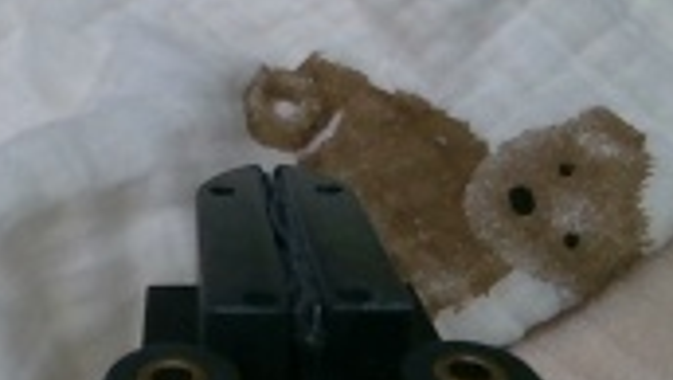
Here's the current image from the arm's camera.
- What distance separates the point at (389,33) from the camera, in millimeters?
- It's 167 mm away.
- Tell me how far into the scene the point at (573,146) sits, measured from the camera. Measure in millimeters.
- I'd estimate 157 mm.
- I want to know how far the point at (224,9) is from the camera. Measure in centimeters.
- That's 16.8 cm.
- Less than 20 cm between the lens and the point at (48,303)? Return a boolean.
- True
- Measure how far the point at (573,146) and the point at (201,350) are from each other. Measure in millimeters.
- About 102 mm.
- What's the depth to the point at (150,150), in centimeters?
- Approximately 13.6 cm.
